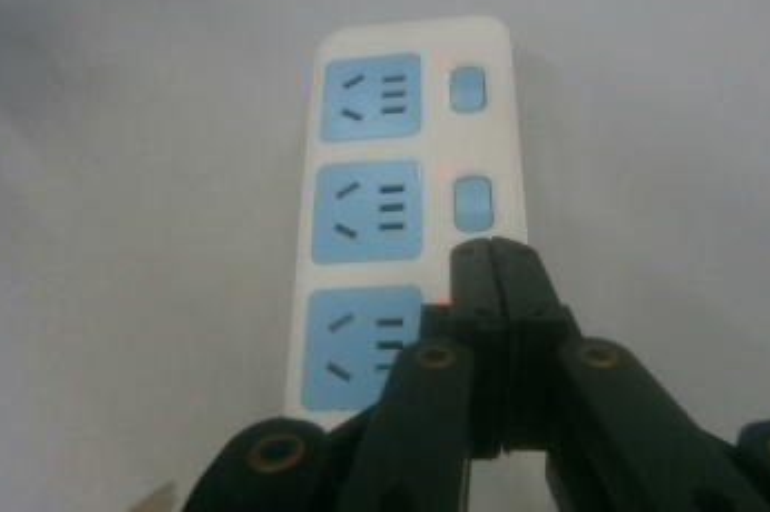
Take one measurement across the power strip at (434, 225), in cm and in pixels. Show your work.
Real span ~ 7.0 cm
Opposite edges: (301, 214), (525, 233)
Apparent span = sqrt((525 - 301)**2 + (233 - 214)**2) = 225 px
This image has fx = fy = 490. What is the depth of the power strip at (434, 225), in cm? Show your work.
Depth = focal length * real span / apparent span = 490 * 7.0 / 225 = 15.2 cm
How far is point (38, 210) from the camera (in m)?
0.20
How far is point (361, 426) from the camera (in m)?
0.07
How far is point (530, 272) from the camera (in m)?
0.09
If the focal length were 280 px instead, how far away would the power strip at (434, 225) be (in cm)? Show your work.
Depth = focal length * real span / apparent span = 280 * 7.0 / 225 = 8.7 cm
